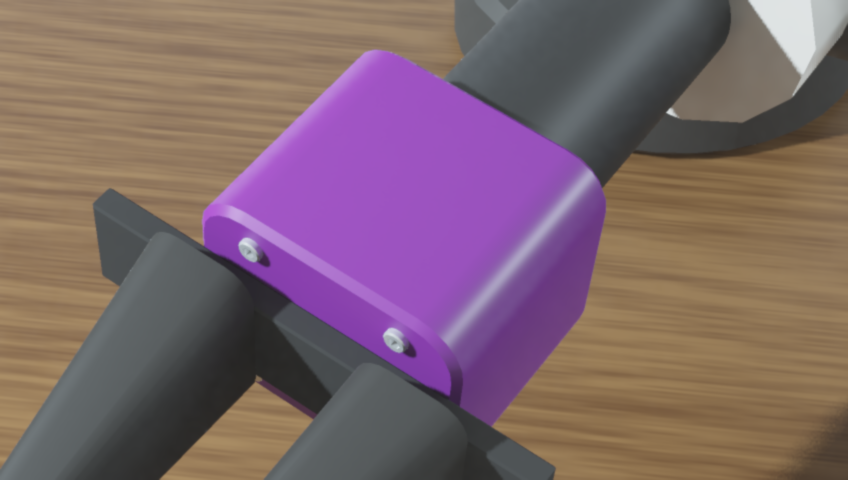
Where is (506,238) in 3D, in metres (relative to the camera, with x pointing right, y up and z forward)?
(0.016, 0.000, 0.349)

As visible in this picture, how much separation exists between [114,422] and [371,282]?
0.174 ft

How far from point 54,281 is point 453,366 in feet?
0.75

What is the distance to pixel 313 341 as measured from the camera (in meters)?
0.35

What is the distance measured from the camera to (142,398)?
33.8cm

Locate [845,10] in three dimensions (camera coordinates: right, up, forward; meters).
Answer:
(0.096, 0.052, 0.422)

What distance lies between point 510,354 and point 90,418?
0.08m

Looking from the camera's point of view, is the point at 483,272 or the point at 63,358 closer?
the point at 483,272

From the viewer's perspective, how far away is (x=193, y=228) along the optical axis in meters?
0.56

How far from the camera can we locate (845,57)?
462mm

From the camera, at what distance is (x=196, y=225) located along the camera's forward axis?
55.7cm

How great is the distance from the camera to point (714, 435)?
499 millimetres

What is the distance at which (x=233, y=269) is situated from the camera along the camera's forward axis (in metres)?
0.36

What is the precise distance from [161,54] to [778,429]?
9.66 inches

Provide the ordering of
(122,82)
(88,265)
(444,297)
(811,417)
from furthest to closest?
(122,82) → (88,265) → (811,417) → (444,297)

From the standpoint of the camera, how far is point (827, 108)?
23.43 inches

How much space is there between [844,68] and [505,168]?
0.863 ft

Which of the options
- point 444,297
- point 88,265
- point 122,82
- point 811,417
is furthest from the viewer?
point 122,82

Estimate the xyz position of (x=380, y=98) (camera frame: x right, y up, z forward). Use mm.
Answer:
(-9, 28, 368)

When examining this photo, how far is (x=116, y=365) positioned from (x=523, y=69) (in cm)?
10.6

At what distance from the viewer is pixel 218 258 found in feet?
1.19

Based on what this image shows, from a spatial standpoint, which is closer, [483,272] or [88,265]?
[483,272]
